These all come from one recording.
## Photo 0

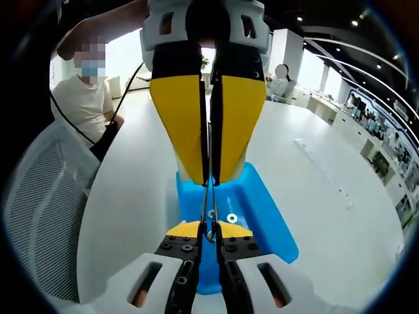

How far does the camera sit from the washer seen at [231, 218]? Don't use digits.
Twenty centimetres.

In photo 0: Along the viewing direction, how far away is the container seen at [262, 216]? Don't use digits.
Eighteen centimetres.

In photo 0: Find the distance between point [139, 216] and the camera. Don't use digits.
Eighteen centimetres.

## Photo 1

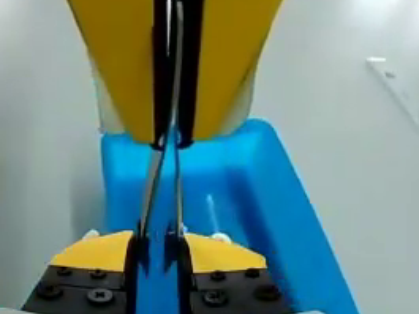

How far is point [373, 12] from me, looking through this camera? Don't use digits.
Fifty-nine centimetres.

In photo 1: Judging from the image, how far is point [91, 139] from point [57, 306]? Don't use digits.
Twenty-one centimetres.

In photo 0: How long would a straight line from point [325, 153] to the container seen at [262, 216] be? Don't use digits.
Forty-one centimetres.

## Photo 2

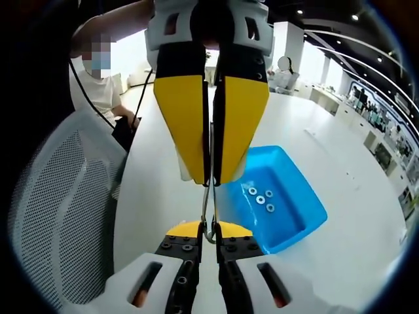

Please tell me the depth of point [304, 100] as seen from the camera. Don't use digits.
Seventy-eight centimetres.

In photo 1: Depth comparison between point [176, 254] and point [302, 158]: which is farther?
Point [302, 158].

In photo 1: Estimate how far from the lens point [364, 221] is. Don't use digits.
Twenty-seven centimetres.

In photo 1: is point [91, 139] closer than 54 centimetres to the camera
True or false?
True.

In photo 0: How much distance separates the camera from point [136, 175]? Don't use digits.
Twenty-five centimetres.

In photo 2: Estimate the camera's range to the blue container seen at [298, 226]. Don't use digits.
Eighteen centimetres.

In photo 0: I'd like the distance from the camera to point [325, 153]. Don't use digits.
Thirty-eight centimetres.

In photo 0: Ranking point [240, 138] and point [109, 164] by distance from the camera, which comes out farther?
Point [109, 164].

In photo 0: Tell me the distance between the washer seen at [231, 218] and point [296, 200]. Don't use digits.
Fourteen centimetres.

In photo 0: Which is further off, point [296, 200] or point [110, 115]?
Point [110, 115].

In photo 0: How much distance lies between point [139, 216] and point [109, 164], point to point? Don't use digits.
Sixteen centimetres.

